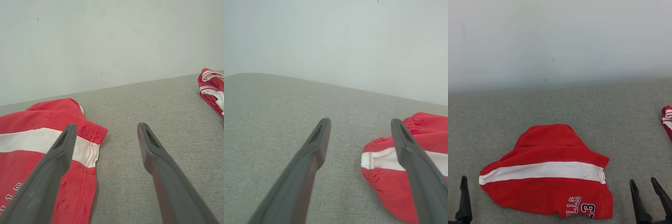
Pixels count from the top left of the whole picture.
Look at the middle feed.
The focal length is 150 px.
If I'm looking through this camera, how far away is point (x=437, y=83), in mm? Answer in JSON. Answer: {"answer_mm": 601}
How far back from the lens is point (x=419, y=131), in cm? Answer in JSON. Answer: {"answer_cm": 24.8}
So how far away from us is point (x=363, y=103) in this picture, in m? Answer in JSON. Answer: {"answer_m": 0.372}
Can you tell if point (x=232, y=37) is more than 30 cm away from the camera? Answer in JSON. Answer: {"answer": true}
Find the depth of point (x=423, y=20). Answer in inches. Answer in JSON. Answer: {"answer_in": 19.5}
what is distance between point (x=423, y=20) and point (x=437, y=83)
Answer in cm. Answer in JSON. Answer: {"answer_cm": 26.4}
